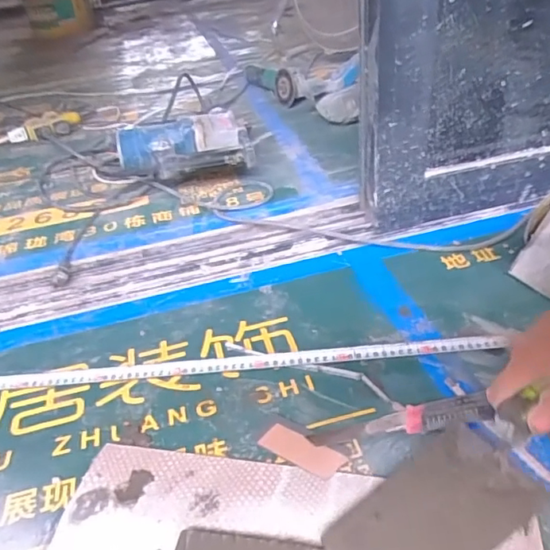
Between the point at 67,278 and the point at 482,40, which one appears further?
the point at 67,278

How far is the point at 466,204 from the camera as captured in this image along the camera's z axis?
848 millimetres

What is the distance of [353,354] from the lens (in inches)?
24.69

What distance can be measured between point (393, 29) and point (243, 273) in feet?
1.27

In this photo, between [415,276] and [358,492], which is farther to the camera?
[415,276]

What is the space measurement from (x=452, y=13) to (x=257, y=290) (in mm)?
447

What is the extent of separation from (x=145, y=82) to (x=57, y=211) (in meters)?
0.74

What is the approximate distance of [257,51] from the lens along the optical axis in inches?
67.60

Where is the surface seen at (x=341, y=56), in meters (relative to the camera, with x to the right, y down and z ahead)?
(0.192, -0.632, 1.527)

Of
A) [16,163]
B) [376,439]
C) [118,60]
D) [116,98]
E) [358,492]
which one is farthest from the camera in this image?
[118,60]

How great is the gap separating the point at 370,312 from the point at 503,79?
390 mm

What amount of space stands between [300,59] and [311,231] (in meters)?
0.94

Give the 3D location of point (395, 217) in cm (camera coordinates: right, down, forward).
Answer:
(18.8, -9.0, 82.5)

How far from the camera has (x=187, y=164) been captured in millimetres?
898

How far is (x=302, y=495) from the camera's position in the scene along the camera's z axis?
1.600 feet

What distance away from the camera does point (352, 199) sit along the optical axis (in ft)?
2.95

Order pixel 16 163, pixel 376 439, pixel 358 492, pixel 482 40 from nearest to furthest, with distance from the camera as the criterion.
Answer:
1. pixel 358 492
2. pixel 376 439
3. pixel 482 40
4. pixel 16 163

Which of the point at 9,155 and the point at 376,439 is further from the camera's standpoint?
the point at 9,155

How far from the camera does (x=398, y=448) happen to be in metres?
0.53

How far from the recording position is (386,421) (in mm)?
541

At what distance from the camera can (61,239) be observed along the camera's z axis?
872 millimetres

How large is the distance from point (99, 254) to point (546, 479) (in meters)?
0.66

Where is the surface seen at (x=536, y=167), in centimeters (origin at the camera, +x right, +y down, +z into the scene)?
(42.0, -17.3, 84.5)
